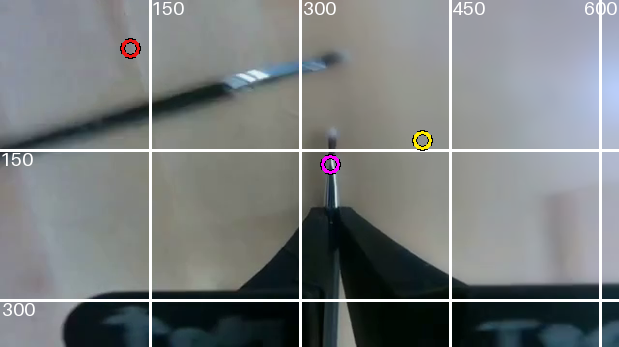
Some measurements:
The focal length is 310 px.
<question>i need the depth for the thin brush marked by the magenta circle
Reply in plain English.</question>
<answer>The thin brush marked by the magenta circle lies at roughly 4.2 inches from the camera.</answer>
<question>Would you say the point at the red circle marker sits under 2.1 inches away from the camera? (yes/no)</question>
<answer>No.</answer>
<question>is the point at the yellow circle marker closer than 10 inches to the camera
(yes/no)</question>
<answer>Yes.</answer>
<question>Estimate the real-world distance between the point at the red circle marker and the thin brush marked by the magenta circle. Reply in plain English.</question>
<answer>Taking depth into account, the point at the red circle marker and the thin brush marked by the magenta circle are 3.0 inches apart.</answer>
